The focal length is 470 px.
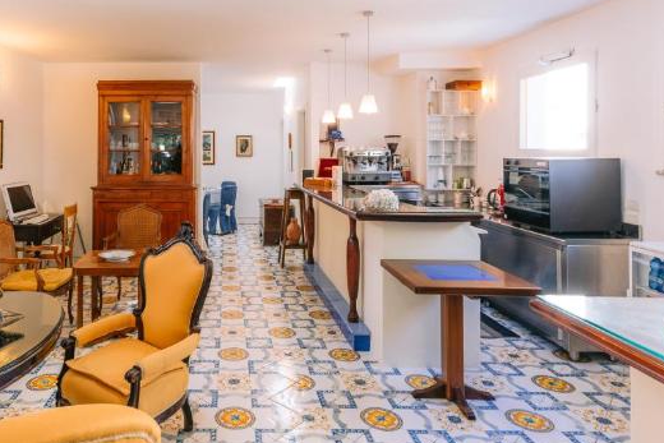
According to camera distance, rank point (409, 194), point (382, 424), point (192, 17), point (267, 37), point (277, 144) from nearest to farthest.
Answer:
point (382, 424)
point (192, 17)
point (267, 37)
point (409, 194)
point (277, 144)

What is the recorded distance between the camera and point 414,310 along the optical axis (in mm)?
3514

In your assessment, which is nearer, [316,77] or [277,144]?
[316,77]

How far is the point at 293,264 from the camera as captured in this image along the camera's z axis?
20.2 ft

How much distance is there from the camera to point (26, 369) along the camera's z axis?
1780 millimetres

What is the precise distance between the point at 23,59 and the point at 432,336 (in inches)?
194

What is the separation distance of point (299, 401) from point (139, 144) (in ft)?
11.5

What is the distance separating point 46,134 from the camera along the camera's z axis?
517cm

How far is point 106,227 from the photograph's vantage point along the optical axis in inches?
200

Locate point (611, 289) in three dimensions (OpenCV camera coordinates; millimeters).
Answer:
(1904, 438, 4071)

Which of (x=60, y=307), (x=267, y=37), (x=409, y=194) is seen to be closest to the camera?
(x=60, y=307)

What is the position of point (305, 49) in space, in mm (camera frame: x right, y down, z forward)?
(-346, -1972, 5220)

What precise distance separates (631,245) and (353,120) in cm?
359

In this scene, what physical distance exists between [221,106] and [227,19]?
18.8 ft

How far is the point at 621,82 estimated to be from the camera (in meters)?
4.15

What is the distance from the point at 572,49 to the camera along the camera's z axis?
456 centimetres

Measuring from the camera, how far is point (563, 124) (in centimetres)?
495

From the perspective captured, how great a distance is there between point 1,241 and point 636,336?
4028mm

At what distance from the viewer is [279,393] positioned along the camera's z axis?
2.97 meters

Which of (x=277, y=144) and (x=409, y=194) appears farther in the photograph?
(x=277, y=144)

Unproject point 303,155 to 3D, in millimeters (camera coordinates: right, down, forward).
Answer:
(-564, -1123, 7719)

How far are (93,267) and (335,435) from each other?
2.12 m

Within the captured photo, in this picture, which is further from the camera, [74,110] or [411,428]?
[74,110]
